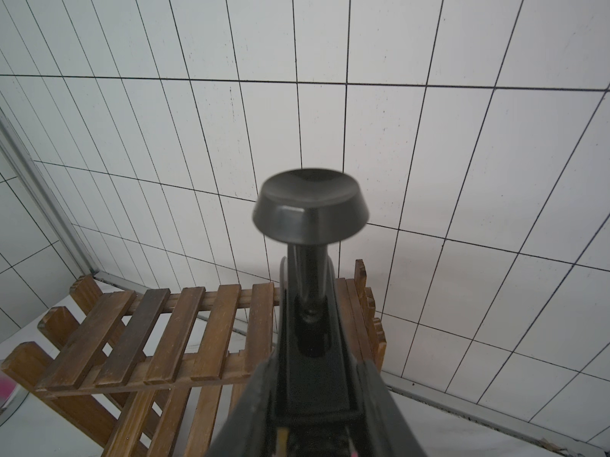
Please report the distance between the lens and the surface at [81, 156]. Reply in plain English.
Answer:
The camera is separated from the surface at [81, 156] by 0.535 meters.
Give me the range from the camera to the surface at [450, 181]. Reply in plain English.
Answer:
Seen from the camera, the surface at [450, 181] lies at a depth of 0.277 meters.
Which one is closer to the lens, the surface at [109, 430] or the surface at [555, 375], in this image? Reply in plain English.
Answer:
Of the surface at [109, 430] and the surface at [555, 375], the one in front from the camera's view is the surface at [109, 430].
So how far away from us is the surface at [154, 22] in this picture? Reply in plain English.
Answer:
The distance from the camera to the surface at [154, 22] comes out to 0.322 meters.
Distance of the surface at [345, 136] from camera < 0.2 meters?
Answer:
no
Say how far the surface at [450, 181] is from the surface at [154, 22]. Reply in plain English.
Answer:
Between the surface at [450, 181] and the surface at [154, 22], the distance is 0.396 meters.
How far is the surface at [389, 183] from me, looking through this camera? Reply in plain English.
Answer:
The surface at [389, 183] has a depth from the camera of 0.306 meters.
